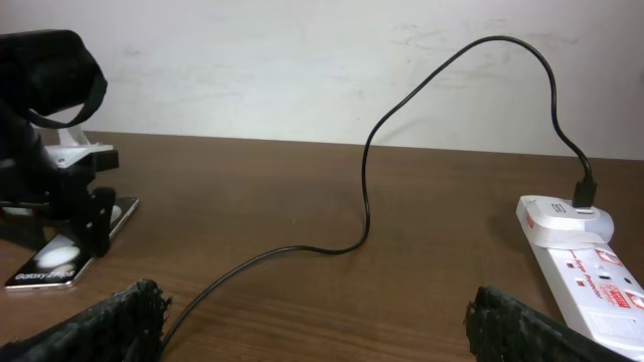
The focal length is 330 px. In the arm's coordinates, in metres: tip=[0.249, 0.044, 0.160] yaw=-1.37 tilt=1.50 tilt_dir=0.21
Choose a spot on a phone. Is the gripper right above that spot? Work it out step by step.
Phone: pixel (60, 255)
Going straight down, the gripper lands: below the image
Error right in the image ≈ -0.307 m
Error up in the image ≈ 0.213 m
Image right, in the arm's axes = (cos(yaw), sin(yaw)) = (cos(-1.37), sin(-1.37)) = (0.199, -0.980)
Image up, in the arm's axes = (-sin(yaw), cos(yaw)) = (0.980, 0.199)
Move = error right · image right + error up · image up = -0.307 · (0.199, -0.980) + 0.213 · (0.980, 0.199) = (0.148, 0.343) m
Goal = tip + move = (0.249, 0.044) + (0.148, 0.343) = (0.397, 0.387) m
Distance to move = √(0.148² + 0.343²) = 0.374 m
Lined up (within 0.02 m)? 0.374 ≥ 0.02, so no
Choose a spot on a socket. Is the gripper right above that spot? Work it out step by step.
Socket: pixel (583, 262)
Going straight down, the gripper lands: below the image
Error right in the image ≈ 0.235 m
Error up in the image ≈ 0.162 m
Image right, in the arm's axes = (cos(yaw), sin(yaw)) = (cos(-1.37), sin(-1.37)) = (0.199, -0.980)
Image up, in the arm's axes = (-sin(yaw), cos(yaw)) = (0.980, 0.199)
Move = error right · image right + error up · image up = 0.235 · (0.199, -0.980) + 0.162 · (0.980, 0.199) = (0.206, -0.198) m
Goal = tip + move = (0.249, 0.044) + (0.206, -0.198) = (0.455, -0.154) m
Distance to move = √(0.206² + (-0.198)²) = 0.286 m
Lined up (within 0.02 m)? 0.286 ≥ 0.02, so no
